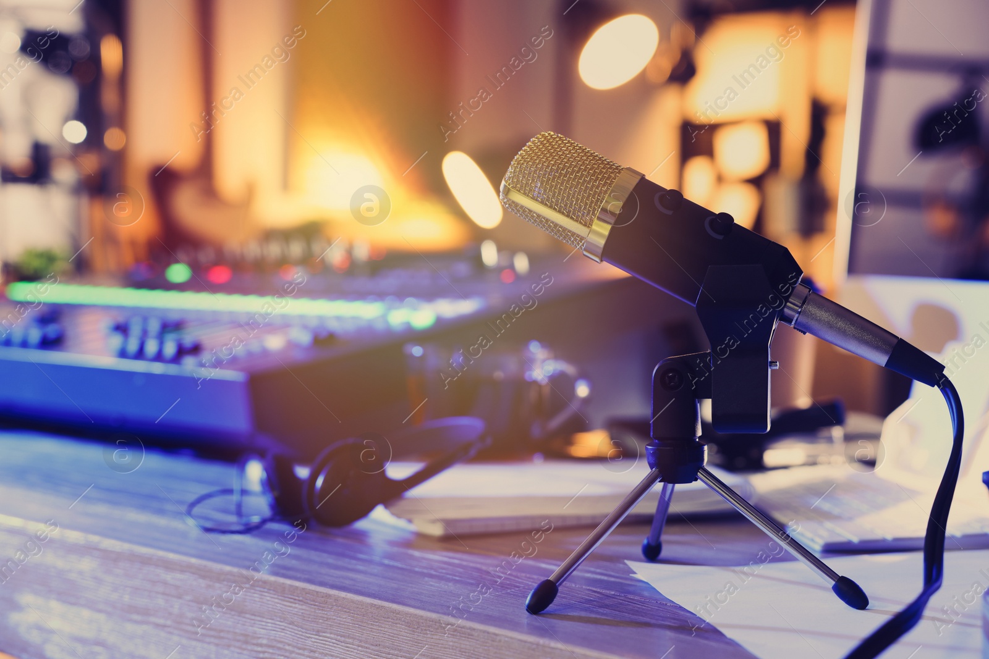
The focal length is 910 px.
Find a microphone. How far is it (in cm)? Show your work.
Pixel: (682, 244)
Edge pixels: (512, 161), (942, 372)
Apparent size = √((942 - 512)² + (372 - 161)²) = 479 px
Physical size ≈ 21.7 cm
Depth = focal length × physical size / apparent size = 910 × 21.7 / 479 = 41.2 cm
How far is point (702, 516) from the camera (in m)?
0.511
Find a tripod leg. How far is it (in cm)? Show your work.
Pixel: (789, 543)
Edge pixels: (697, 471), (865, 606)
Apparent size = √((865 - 697)² + (606 - 471)²) = 216 px
Physical size ≈ 9.7 cm
Depth = focal length × physical size / apparent size = 910 × 9.7 / 216 = 40.9 cm
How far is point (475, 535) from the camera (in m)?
0.484
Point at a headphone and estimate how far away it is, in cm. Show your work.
Pixel: (364, 470)
Edge pixels: (269, 502), (484, 429)
Apparent size = √((484 - 269)² + (502 - 429)²) = 227 px
Physical size ≈ 12.6 cm
Depth = focal length × physical size / apparent size = 910 × 12.6 / 227 = 50.5 cm
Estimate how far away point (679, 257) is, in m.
0.407
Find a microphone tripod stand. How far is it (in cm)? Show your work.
Pixel: (733, 412)
Edge pixels: (656, 558), (759, 267)
Apparent size = √((759 - 656)² + (558 - 267)²) = 309 px
Physical size ≈ 13.8 cm
Depth = focal length × physical size / apparent size = 910 × 13.8 / 309 = 40.6 cm
